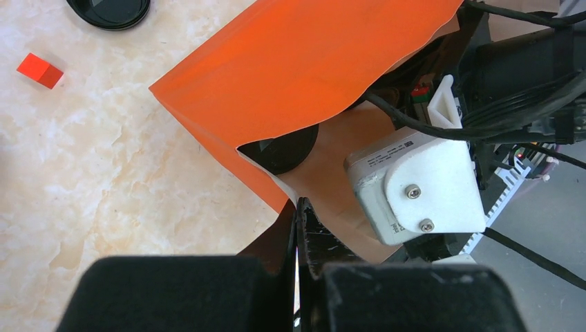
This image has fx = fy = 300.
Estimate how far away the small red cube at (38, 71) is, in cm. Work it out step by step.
Physical span ≈ 2.5 cm
Edge pixels: (34, 80), (45, 61)
Apparent span = √((45 - 34)² + (80 - 61)²) = 22 px
Distance = focal length × physical span / apparent span = 300 × 2.5 / 22 = 34.1 cm
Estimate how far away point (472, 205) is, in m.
0.117
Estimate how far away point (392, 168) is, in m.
0.112
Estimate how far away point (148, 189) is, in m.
0.360
